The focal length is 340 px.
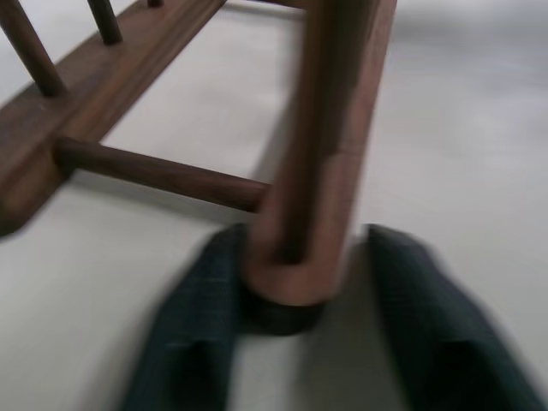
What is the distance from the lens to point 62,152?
0.392 ft

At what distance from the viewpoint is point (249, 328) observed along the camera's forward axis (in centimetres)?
8.7

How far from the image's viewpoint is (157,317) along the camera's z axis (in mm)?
70

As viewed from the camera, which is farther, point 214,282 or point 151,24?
point 151,24

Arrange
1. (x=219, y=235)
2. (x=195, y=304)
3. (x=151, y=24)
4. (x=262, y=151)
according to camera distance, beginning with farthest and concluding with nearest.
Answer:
(x=151, y=24) > (x=262, y=151) > (x=219, y=235) > (x=195, y=304)

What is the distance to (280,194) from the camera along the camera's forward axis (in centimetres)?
9.7

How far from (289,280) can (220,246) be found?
0.75 inches

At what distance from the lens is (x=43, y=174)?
0.382 ft

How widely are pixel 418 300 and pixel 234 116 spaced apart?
0.329 feet

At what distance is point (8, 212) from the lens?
0.11 metres

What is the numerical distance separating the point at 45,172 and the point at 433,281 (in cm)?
12.6

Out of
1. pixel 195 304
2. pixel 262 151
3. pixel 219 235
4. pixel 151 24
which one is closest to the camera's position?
pixel 195 304

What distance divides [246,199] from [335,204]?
27 millimetres

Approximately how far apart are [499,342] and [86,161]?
13.0 cm

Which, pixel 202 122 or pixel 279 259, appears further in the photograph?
pixel 202 122

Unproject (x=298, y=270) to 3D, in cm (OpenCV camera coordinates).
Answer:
(0.6, 1.6, 8.4)

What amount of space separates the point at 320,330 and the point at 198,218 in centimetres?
5.0

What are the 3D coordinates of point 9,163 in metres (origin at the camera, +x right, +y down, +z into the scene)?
(-0.088, -0.015, 0.110)

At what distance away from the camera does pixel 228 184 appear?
0.11 m

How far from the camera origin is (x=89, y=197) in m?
0.11

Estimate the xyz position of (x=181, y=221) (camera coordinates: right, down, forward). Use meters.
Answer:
(-0.029, 0.004, 0.105)

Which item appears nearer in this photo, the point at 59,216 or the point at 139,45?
the point at 59,216

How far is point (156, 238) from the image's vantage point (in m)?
0.10
